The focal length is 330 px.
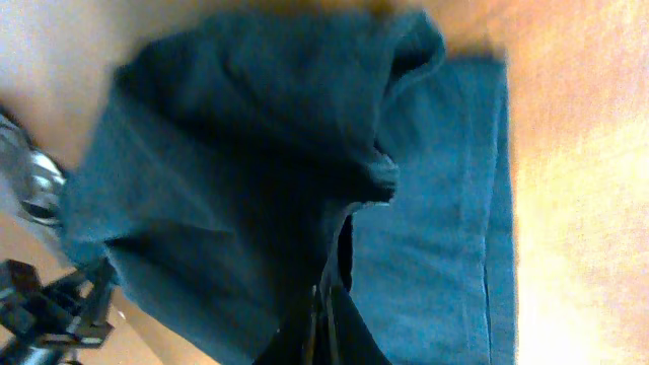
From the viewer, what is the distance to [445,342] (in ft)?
0.69

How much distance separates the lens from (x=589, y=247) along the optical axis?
0.483 ft

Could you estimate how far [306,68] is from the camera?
0.17 meters

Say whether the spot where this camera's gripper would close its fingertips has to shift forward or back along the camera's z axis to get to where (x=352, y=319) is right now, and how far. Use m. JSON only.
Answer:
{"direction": "back", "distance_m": 0.025}

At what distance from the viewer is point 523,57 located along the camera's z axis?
0.12 metres

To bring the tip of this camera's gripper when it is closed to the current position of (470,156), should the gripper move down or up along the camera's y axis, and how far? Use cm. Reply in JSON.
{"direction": "up", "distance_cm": 4.7}

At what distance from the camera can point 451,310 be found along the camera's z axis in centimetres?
19.8

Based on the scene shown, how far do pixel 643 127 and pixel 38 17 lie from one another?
450mm

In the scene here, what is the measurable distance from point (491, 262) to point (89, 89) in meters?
0.38

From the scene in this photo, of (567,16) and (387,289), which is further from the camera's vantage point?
(387,289)

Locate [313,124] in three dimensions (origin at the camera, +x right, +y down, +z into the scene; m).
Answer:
(-0.004, -0.031, 0.177)

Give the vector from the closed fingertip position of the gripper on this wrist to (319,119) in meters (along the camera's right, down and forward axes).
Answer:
(-0.001, -0.068, 0.079)

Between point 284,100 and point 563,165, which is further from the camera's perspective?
point 284,100

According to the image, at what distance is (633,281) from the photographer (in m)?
0.14

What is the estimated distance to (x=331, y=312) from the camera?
74mm

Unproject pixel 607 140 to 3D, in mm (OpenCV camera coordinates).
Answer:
(109, -16, 124)

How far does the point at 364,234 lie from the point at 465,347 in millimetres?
98

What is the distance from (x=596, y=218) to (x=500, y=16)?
94mm

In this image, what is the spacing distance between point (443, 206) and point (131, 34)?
253 millimetres

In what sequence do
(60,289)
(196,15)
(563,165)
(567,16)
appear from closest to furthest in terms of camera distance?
1. (567,16)
2. (563,165)
3. (196,15)
4. (60,289)

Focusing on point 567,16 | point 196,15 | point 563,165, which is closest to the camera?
point 567,16

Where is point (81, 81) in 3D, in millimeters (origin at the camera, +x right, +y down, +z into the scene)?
(-239, -99, 325)

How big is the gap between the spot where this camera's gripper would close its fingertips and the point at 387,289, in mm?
129

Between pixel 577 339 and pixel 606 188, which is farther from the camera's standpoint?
pixel 577 339

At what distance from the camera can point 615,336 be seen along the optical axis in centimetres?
16.1

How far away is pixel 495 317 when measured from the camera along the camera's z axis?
191 mm
